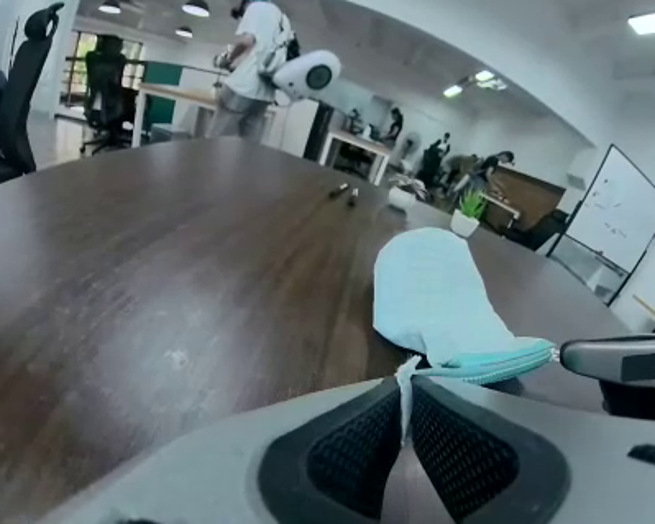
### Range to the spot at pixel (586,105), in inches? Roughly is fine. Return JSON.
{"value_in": 66}

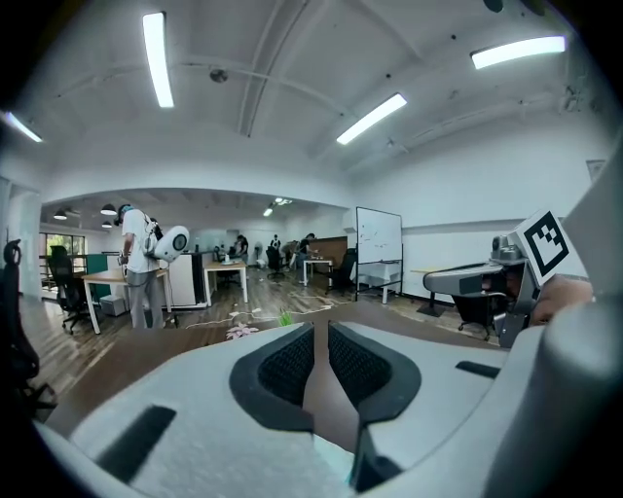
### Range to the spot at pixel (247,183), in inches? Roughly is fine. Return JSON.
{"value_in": 98}

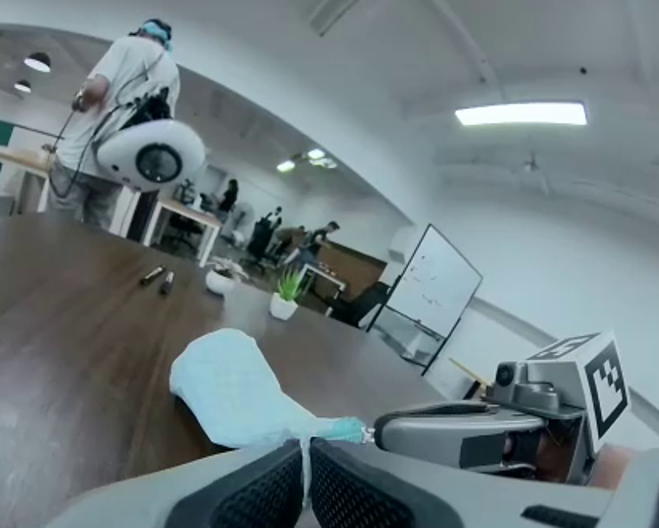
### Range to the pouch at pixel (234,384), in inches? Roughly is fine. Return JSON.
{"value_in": 7}

